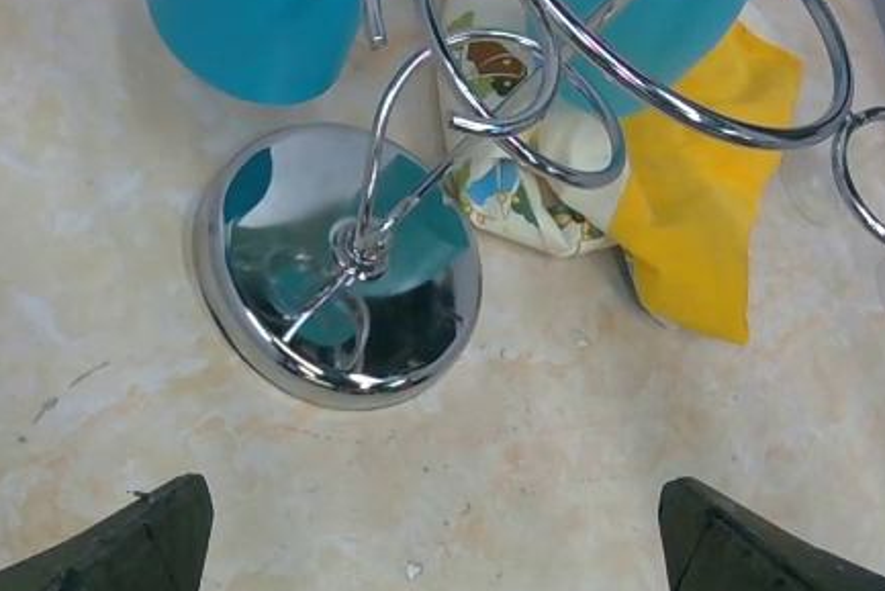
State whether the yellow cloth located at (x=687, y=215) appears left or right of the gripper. Right.
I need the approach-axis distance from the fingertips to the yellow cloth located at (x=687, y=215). About 0.290 m.
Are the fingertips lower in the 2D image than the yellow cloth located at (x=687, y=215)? Yes.
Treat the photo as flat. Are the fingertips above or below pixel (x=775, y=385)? Below.
